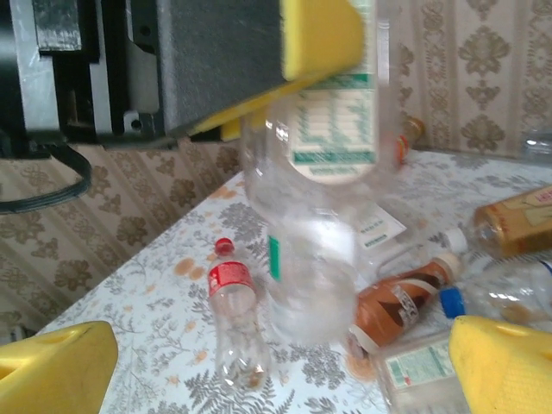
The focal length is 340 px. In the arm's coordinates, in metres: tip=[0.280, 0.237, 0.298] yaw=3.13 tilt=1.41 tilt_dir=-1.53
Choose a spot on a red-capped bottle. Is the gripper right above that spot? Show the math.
Red-capped bottle: pixel (232, 319)
Going straight down, the gripper lands: below the picture
Gap right in the picture ≈ -0.164 m
Gap up in the picture ≈ 0.237 m
Picture right, in the arm's axes = (cos(yaw), sin(yaw)) = (cos(3.13), sin(3.13)) = (-1.000, 0.012)
Picture up, in the arm's axes = (-sin(yaw), cos(yaw)) = (-0.012, -1.000)
Move = gap right × picture right + gap up × picture up = -0.164 × (-1.000, 0.012) + 0.237 × (-0.012, -1.000) = (0.161, -0.239) m
Goal = tip + move = (0.280, 0.237) + (0.161, -0.239) = (0.441, -0.002) m
Distance to move = √(0.161² + (-0.239)²) = 0.288 m
Lined up (within 0.02 m)? 0.288 ≥ 0.02, so no
